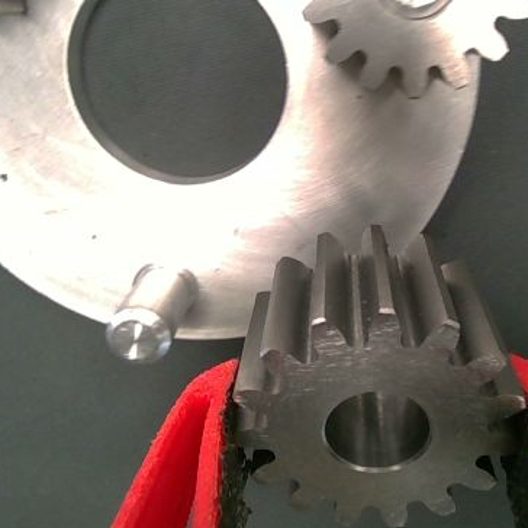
1. Ignoring the half of the frame that the disc is in, which half remains to look at, left or right?
Right
2. Which way should I push the disc to get it closer to the bare pin: left or right, from the camera's view?
Right
3. Nudging the bare pin so it sits further from the image's vertical centre line means moving it which way, left or right?
Left
